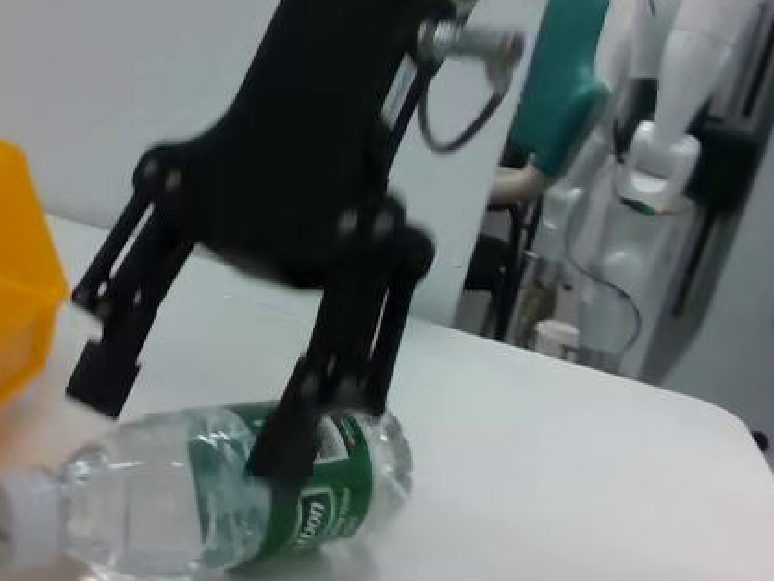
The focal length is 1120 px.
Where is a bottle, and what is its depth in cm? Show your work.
Location: (156, 498)
Edges: (182, 411), (202, 567)
Span in pixels = sqrt((202 - 182)**2 + (567 - 411)**2) = 157 px
Real span ~ 5.7 cm
Distance from the camera = focal length * real span / span in pixels = 1120 * 5.7 / 157 = 40.7 cm
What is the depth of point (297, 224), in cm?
31.7
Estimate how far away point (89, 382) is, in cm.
35.9
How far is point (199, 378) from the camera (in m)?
0.607
